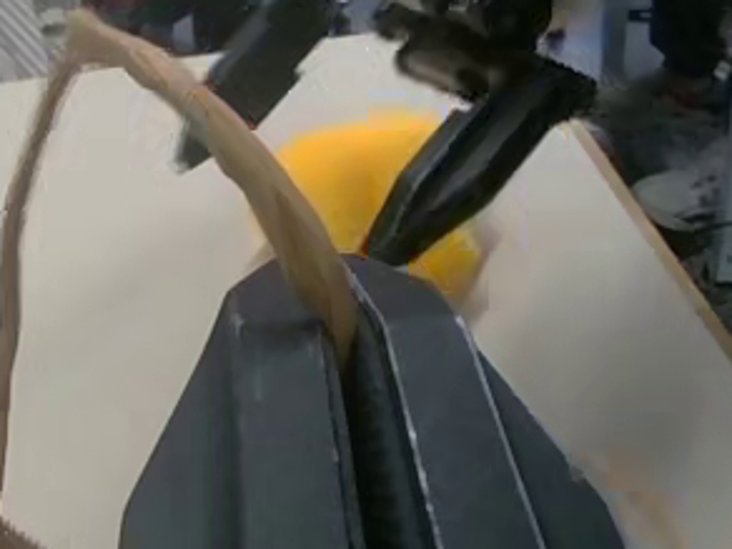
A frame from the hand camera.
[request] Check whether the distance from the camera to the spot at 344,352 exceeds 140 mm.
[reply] nope
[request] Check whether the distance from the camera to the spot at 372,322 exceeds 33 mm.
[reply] yep
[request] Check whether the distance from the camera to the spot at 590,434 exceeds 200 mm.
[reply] yep
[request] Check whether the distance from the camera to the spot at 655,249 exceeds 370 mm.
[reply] yep
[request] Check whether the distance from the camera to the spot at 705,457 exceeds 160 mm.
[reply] yep
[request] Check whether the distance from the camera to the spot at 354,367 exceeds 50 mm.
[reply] yep
